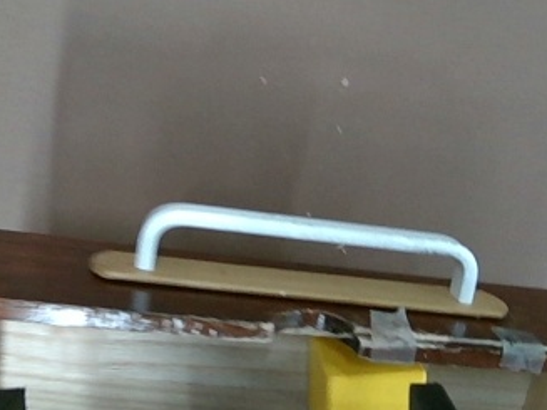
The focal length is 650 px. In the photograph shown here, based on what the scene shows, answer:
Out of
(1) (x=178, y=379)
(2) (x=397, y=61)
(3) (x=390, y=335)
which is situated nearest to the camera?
(3) (x=390, y=335)

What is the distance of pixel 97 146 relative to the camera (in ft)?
1.406

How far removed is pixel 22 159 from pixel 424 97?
27.5 centimetres

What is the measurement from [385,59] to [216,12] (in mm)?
117

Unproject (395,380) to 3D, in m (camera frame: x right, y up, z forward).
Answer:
(0.057, -0.082, 0.308)

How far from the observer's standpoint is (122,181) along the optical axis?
17.29 inches

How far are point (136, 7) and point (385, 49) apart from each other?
0.543 feet

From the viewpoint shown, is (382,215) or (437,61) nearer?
(437,61)

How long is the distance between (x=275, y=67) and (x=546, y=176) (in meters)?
0.218

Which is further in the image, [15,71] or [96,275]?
[15,71]

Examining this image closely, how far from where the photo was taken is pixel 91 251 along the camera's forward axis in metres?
0.321

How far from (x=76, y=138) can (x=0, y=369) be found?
0.511 feet

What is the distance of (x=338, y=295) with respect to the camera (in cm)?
31.0

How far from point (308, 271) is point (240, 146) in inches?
4.78

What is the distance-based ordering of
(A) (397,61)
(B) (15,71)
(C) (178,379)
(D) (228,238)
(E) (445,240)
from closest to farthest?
(E) (445,240), (C) (178,379), (B) (15,71), (A) (397,61), (D) (228,238)

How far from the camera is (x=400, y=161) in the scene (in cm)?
45.9

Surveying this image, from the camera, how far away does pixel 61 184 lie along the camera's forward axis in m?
0.434

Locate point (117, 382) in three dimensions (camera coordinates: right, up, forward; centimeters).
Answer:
(-8.3, -9.4, 34.9)

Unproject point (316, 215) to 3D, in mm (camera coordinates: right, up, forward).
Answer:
(31, -7, 466)

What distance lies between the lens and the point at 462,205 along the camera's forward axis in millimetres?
478

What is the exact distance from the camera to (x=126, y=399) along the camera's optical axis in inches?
13.89

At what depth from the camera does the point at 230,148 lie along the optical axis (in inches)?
17.34

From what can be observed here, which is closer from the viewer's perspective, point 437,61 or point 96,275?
point 96,275
